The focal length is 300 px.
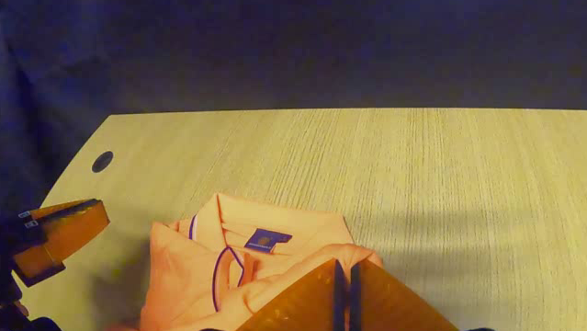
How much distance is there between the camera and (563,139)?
0.248 meters

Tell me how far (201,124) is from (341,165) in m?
0.257

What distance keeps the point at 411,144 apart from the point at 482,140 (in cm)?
8.9

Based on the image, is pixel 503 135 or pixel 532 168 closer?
pixel 532 168

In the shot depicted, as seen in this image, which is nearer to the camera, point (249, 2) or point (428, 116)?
point (249, 2)

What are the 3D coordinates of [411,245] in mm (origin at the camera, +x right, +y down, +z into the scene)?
(99, 83, 235)

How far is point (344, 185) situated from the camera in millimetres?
311

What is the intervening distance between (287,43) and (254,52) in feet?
0.164

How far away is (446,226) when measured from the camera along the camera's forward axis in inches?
9.33

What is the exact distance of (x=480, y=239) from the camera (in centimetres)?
21.5

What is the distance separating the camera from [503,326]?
0.501 ft

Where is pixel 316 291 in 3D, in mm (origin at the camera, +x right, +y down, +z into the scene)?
(7, 61, 115)

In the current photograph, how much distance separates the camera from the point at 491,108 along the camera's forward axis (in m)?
0.325

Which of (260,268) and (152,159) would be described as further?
(152,159)

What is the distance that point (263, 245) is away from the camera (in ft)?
0.946

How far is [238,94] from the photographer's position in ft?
1.441

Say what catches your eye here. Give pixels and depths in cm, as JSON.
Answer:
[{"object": "orange shirt", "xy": [199, 268], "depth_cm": 27.7}]

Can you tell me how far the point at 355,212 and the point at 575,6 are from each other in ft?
1.224
